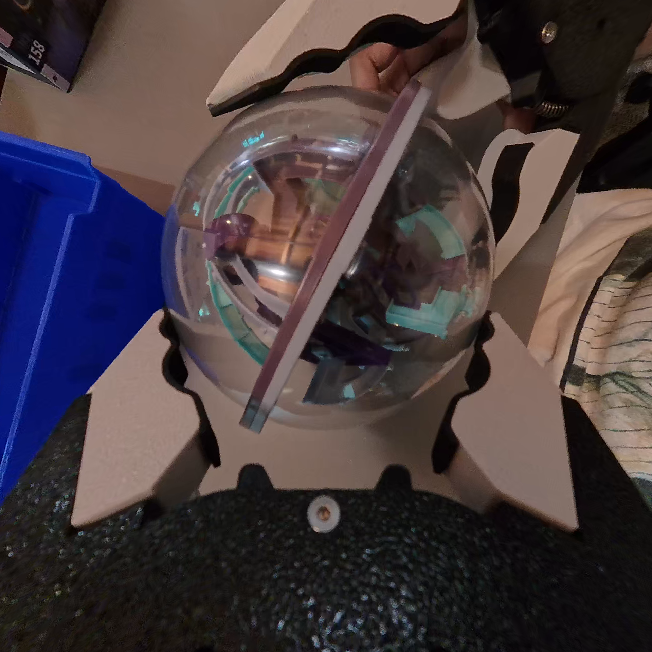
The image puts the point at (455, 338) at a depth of 10.2cm.
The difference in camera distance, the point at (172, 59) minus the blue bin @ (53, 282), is 10.6cm.
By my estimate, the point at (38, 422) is 17.9cm from the camera.
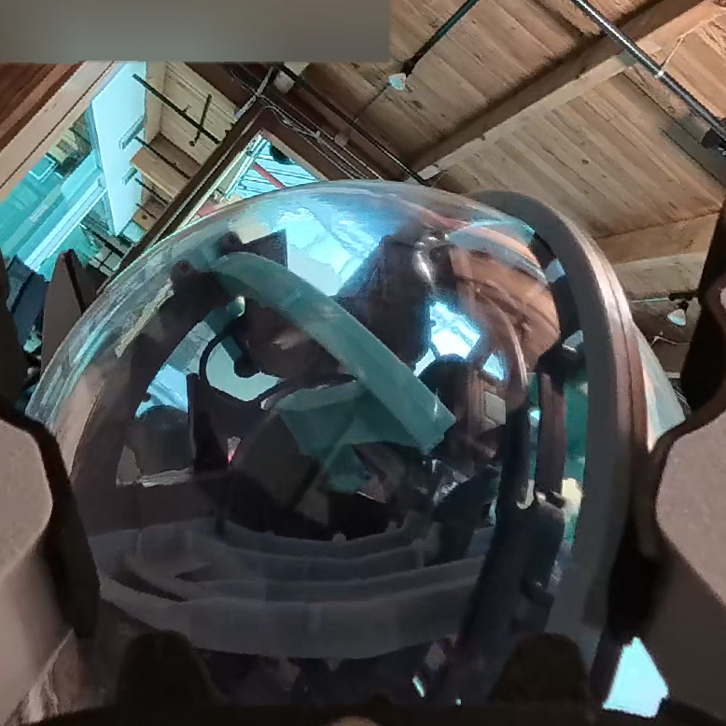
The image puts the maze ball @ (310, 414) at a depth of 13.4cm.
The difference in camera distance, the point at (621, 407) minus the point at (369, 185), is -3.5cm.
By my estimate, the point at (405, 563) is 12.4cm from the camera.
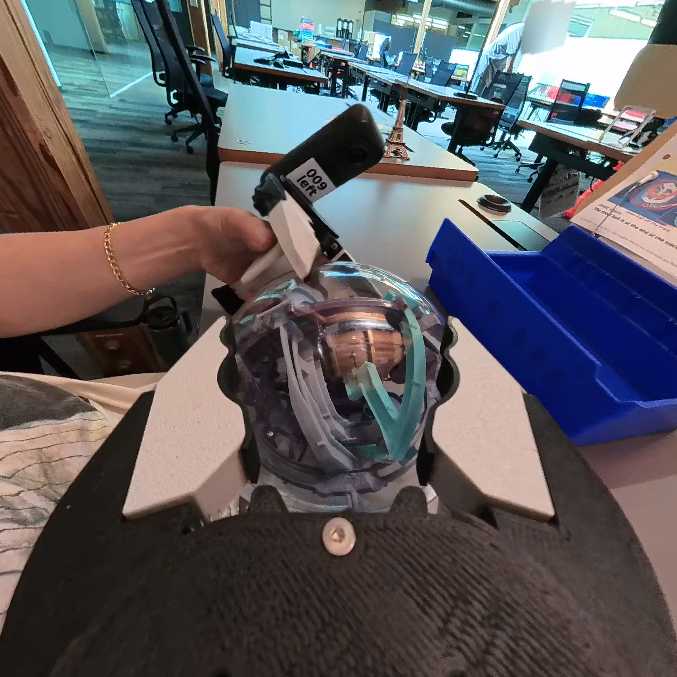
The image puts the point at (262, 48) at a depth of 351.0cm.
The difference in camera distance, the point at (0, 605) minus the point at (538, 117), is -408.5cm.
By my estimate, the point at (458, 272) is 35.6cm from the camera.
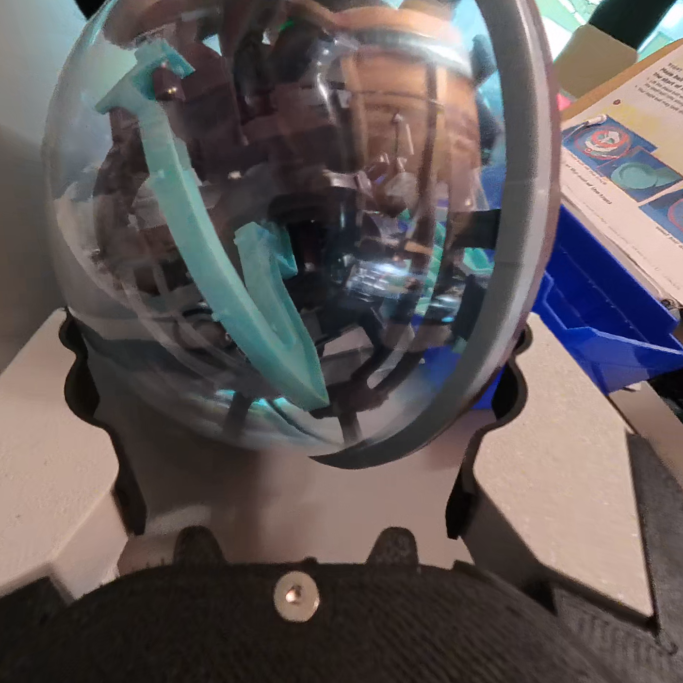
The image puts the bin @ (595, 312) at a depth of 39.0cm.
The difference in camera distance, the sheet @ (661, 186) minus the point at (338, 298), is 32.3cm.
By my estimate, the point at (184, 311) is 8.6cm from the camera.
